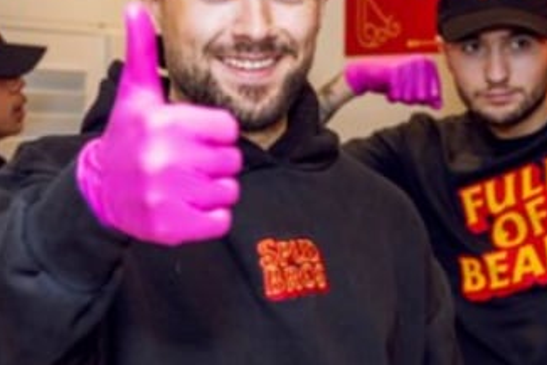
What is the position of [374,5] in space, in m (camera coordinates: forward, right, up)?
(4.13, 0.30, 0.52)

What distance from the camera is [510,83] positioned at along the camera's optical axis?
9.00ft

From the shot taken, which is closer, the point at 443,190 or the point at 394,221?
the point at 394,221

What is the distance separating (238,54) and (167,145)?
39 centimetres

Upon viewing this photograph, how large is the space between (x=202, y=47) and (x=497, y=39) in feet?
4.16

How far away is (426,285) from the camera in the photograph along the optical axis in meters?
1.87

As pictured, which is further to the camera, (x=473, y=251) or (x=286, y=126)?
(x=473, y=251)

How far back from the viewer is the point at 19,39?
437 centimetres

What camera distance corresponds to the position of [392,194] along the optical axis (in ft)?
6.22

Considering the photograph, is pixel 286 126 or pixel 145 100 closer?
pixel 145 100

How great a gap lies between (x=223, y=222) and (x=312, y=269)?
41cm

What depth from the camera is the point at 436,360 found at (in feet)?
6.09

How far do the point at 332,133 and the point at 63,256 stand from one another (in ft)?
2.13

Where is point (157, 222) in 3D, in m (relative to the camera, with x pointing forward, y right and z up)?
(1.27, -0.10, -0.04)

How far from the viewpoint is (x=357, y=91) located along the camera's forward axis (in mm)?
3412

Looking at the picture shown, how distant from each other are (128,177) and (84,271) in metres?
0.11

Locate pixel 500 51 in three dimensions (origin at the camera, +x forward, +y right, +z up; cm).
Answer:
(278, 45, 26)

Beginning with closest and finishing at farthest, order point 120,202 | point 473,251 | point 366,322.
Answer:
point 120,202 < point 366,322 < point 473,251

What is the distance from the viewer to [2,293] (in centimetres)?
132

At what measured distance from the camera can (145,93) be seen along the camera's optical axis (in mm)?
1306

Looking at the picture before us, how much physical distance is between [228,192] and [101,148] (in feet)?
0.41

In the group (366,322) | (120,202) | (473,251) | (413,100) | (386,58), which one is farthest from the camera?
(386,58)

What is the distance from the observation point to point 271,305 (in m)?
1.64
